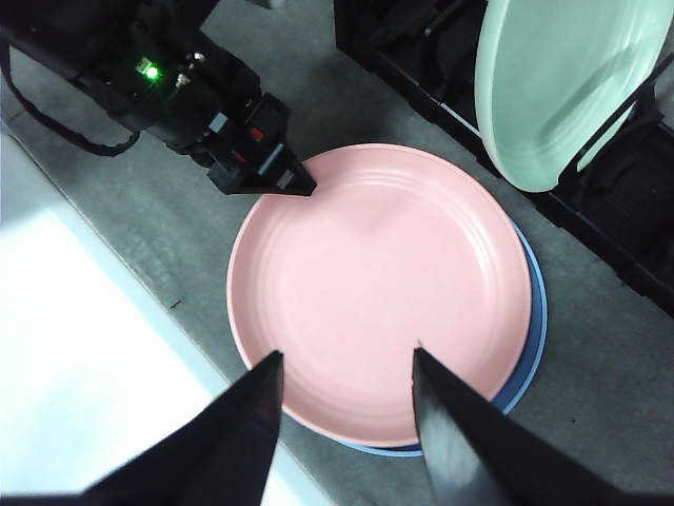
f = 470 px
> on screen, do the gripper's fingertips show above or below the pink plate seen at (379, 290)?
below
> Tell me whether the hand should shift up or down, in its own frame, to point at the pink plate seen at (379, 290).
down
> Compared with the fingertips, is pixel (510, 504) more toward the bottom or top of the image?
bottom
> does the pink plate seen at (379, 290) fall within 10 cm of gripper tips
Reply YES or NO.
NO
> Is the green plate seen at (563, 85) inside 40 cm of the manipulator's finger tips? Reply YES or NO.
YES
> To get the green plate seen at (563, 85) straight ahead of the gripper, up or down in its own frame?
up
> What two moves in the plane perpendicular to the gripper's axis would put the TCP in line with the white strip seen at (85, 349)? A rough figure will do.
19 cm left; 12 cm down
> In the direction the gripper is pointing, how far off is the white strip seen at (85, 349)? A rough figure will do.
19 cm
